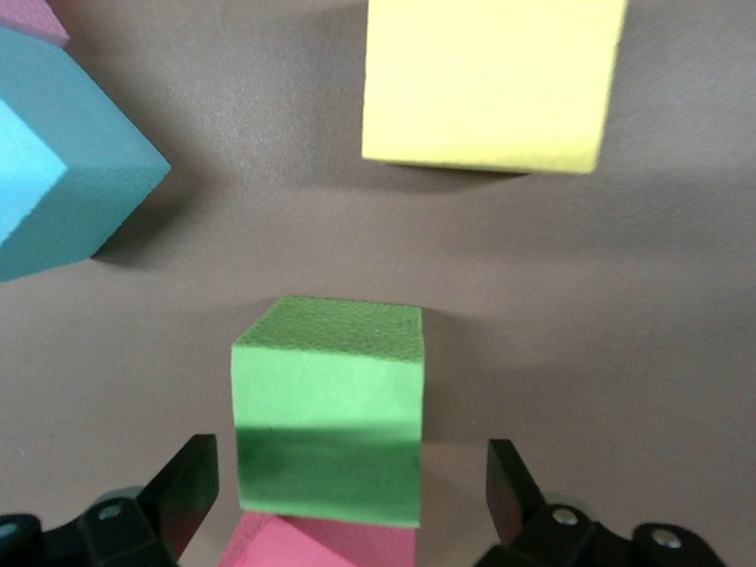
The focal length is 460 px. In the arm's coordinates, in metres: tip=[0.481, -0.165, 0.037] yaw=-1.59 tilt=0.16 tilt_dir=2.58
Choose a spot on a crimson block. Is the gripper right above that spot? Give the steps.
Crimson block: pixel (319, 546)
Where the gripper would land: (352, 461)
Offset right in the picture ≈ -0.011 m
Offset up in the picture ≈ -0.024 m
Picture right, in the arm's axes = (cos(yaw), sin(yaw)) = (cos(-1.59), sin(-1.59)) = (-0.019, -1.000)
Picture up, in the arm's axes = (-sin(yaw), cos(yaw)) = (1.000, -0.019)
Move = offset right × picture right + offset up × picture up = -0.011 × (-0.019, -1.000) + (-0.024) × (1.000, -0.019) = (-0.024, 0.011) m
Goal = tip + move = (0.481, -0.165) + (-0.024, 0.011) = (0.457, -0.154) m
Length of the move = √((-0.024)² + 0.011²) = 0.026 m
Lined up (within 0.02 m)? 0.026 ≥ 0.02, so no
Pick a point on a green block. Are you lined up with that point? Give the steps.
Green block: pixel (328, 402)
Where the gripper would land: (352, 461)
Offset right in the picture ≈ -0.004 m
Offset up in the picture ≈ 0.033 m
Picture right, in the arm's axes = (cos(yaw), sin(yaw)) = (cos(-1.59), sin(-1.59)) = (-0.019, -1.000)
Picture up, in the arm's axes = (-sin(yaw), cos(yaw)) = (1.000, -0.019)
Move = offset right × picture right + offset up × picture up = -0.004 × (-0.019, -1.000) + 0.033 × (1.000, -0.019) = (0.033, 0.003) m
Goal = tip + move = (0.481, -0.165) + (0.033, 0.003) = (0.514, -0.162) m
Length of the move = √(0.033² + 0.003²) = 0.033 m
Lined up (within 0.02 m)? 0.033 ≥ 0.02, so no
